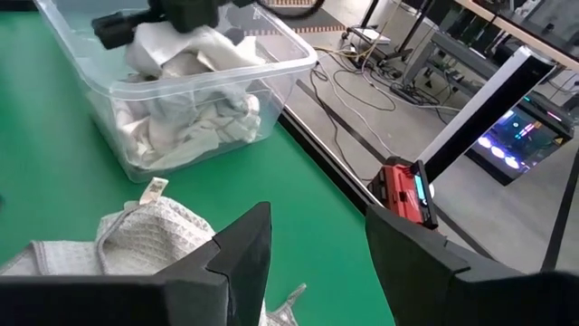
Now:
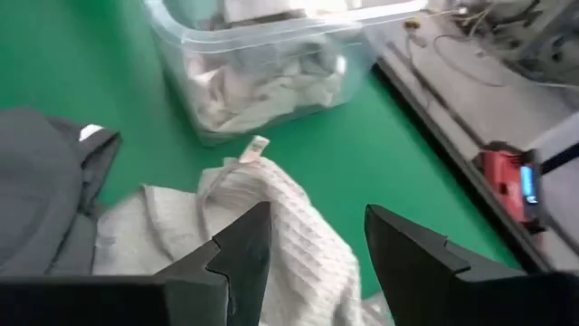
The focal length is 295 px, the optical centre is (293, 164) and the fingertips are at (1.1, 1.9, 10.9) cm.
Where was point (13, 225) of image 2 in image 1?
out of view
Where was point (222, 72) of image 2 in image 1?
[146, 121]
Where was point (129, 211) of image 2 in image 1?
[17, 271]
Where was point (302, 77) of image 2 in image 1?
[219, 119]
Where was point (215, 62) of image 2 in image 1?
[140, 111]
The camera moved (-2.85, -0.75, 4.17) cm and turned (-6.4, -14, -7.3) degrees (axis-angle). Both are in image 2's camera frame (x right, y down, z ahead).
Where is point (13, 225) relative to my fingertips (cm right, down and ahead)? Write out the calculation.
Match in image 1: out of view, so can't triangulate
Estimated depth ~ 19.5 cm
Right of the camera ~ -18.8 cm
Down from the camera ~ 4.1 cm
Offset = (right, down, depth) - fingertips = (-18.8, 4.1, 19.5) - (1.1, 1.9, 10.9) = (-19.9, 2.2, 8.6) cm
Between the fingers? no
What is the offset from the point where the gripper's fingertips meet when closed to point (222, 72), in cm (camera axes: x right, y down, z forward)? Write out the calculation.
Match in image 1: (146, 121)
Lens distortion: too large to triangulate
Estimated depth ~ 23.3 cm
Right of the camera = (x - centre x) * depth / focal length = (222 - 293) * 23.3 / 295 = -5.6 cm
Down from the camera = (y - centre y) * depth / focal length = (72 - 164) * 23.3 / 295 = -7.3 cm
Offset = (right, down, depth) - fingertips = (-5.6, -7.3, 23.3) - (1.1, 1.9, 10.9) = (-6.7, -9.2, 12.4) cm
Between the fingers? no
